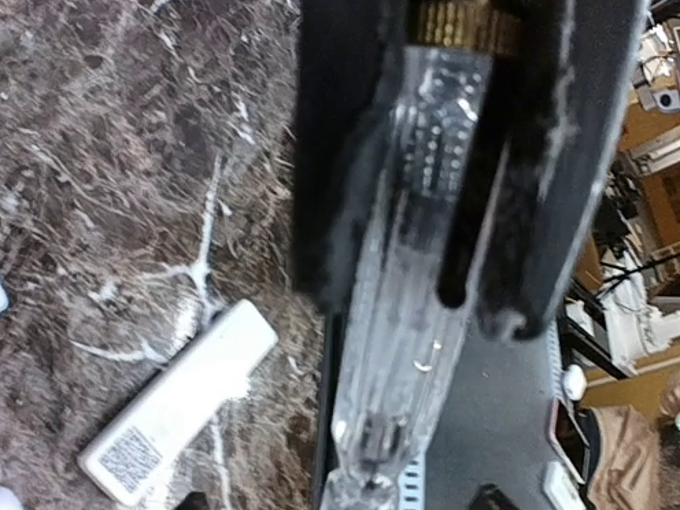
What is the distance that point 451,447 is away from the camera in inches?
16.69

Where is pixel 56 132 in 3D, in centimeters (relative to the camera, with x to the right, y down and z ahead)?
(-18.3, -8.0, 26.0)

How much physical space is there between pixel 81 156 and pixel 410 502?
368 millimetres

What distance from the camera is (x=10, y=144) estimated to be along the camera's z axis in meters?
0.234

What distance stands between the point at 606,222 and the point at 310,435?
11.671ft

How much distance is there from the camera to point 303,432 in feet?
1.043

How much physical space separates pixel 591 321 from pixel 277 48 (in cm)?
75.4

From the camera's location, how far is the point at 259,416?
29.8cm

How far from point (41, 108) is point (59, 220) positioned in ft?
0.265

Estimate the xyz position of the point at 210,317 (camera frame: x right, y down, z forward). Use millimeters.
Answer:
(-85, 41, 300)

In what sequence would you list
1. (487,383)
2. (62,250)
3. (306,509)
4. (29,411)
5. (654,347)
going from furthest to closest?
(654,347) → (487,383) → (306,509) → (62,250) → (29,411)

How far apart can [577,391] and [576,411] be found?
0.108ft

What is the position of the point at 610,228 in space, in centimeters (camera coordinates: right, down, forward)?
(209.6, -21.4, 323.4)

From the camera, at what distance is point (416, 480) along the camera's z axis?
1.226 ft

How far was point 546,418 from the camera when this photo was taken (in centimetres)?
59.3

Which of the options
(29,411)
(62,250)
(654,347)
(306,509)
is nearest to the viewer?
(29,411)

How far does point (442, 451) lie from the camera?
411mm

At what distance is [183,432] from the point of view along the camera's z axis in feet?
0.773

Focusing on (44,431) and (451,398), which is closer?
(44,431)

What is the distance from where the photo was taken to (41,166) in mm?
246

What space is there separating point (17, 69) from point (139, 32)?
11.7cm

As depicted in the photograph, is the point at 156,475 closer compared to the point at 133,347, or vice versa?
the point at 156,475

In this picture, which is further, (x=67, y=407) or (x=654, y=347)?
(x=654, y=347)
